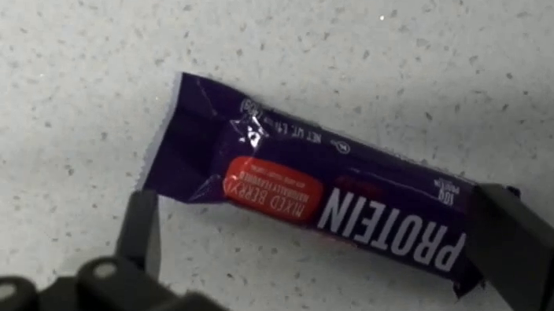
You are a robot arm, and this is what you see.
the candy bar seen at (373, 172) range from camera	8.6 inches.
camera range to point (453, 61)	8.8 inches.
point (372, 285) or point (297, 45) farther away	Point (372, 285).
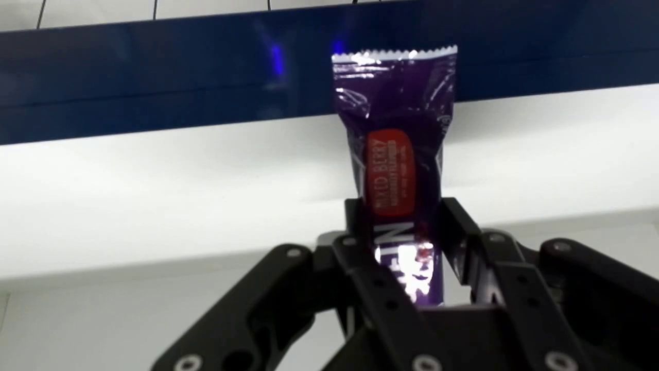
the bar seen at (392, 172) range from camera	5.9 inches.
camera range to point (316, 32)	8.2 inches.
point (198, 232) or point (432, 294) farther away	Point (198, 232).
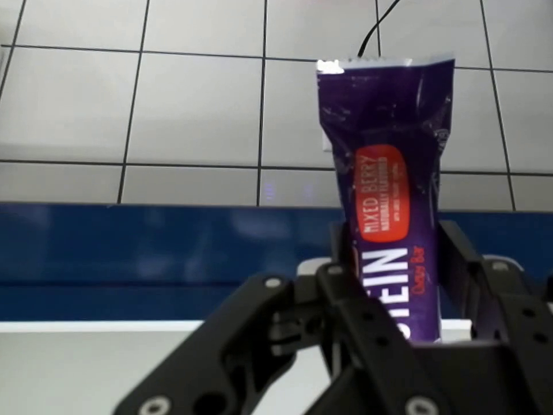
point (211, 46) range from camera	28.3 inches.
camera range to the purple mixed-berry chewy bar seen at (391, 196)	5.8 inches.
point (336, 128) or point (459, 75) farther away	Point (459, 75).
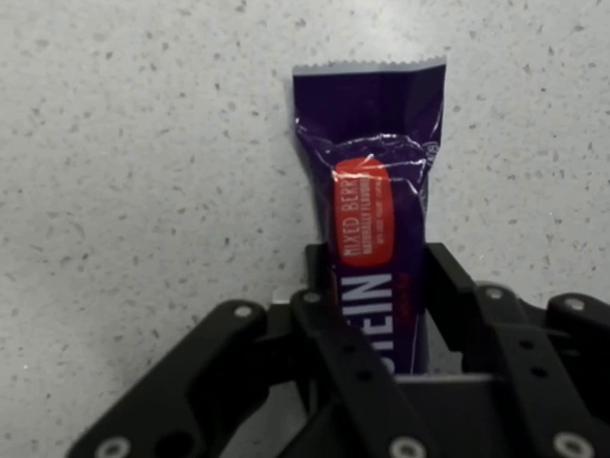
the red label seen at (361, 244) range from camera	6.1 inches.
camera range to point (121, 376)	6.8 inches.
